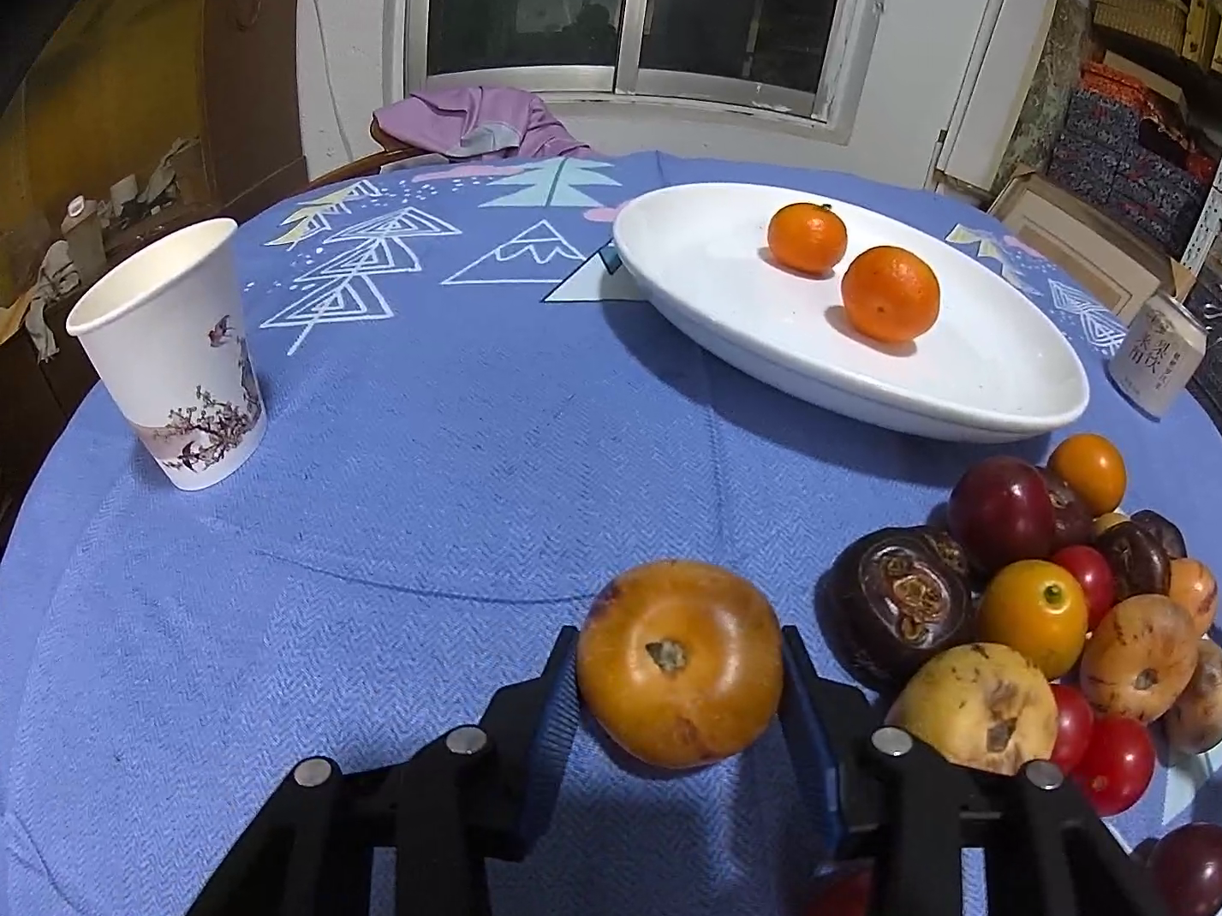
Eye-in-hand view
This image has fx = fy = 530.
Which side edge of the image, left or right, would the red tomato seen at (1081, 561) reach if pushed sideways along the longest route out?
1. left
2. right
-> 1
Poking the orange-brown round fruit seen at (677, 653) so it drifts away from the red tomato seen at (1081, 561): right or left side, as the camera sees it?
1. right
2. left
-> 1
